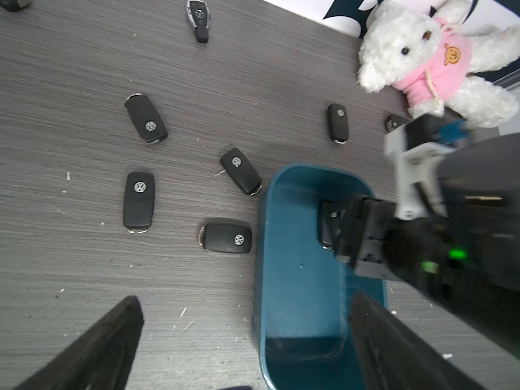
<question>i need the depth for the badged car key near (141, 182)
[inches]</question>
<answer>10.9 in from the camera.</answer>
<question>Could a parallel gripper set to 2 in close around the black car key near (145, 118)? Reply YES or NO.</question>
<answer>YES.</answer>
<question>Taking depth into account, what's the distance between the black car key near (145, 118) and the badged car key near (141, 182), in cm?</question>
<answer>They're about 8.4 cm apart.</answer>
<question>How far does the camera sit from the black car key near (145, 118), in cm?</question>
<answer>30.1 cm, roughly.</answer>
